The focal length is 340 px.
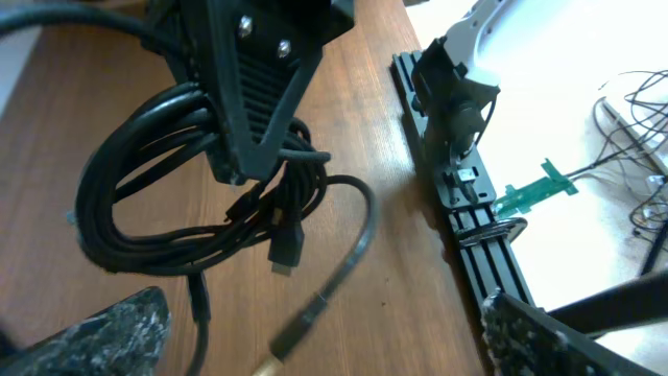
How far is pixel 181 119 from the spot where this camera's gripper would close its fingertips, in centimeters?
9.5

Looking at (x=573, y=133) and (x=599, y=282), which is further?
(x=573, y=133)

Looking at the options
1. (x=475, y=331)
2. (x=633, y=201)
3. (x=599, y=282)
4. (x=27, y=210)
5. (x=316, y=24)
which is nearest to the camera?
(x=316, y=24)

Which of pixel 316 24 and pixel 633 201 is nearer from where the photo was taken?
pixel 316 24

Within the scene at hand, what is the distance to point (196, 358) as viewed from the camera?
0.386 meters

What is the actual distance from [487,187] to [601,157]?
1.349 m

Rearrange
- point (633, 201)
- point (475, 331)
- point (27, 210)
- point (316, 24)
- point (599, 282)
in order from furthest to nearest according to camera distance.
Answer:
point (633, 201)
point (599, 282)
point (27, 210)
point (475, 331)
point (316, 24)

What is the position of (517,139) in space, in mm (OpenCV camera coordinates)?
(804, -217, 1487)

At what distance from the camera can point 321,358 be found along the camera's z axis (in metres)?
0.380

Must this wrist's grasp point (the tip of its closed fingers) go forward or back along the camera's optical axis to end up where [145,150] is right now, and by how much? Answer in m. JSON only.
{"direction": "forward", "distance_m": 0.039}

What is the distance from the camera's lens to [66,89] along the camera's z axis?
0.659 metres

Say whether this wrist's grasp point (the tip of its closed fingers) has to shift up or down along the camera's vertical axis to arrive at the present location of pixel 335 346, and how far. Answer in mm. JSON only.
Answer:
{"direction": "down", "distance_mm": 146}

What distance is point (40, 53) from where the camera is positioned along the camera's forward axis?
28.50 inches

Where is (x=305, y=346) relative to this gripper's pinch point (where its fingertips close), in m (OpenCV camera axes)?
(-0.033, 0.147, 0.293)

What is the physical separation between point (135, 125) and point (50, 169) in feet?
1.935

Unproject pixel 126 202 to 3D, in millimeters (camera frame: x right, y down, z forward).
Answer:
(-316, 20, 512)

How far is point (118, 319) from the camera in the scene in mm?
72

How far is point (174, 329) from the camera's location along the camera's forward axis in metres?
0.412

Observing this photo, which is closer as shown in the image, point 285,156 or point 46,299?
point 285,156

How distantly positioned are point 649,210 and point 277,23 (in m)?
1.690

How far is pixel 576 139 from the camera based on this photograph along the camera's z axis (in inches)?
57.41

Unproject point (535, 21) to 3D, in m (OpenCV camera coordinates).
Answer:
(0.177, -0.147, 0.295)

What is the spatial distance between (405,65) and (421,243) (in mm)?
303

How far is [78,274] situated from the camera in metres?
0.462

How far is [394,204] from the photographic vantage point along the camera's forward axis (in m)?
0.464

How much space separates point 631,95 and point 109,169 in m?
2.046

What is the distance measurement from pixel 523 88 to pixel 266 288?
5.488 feet
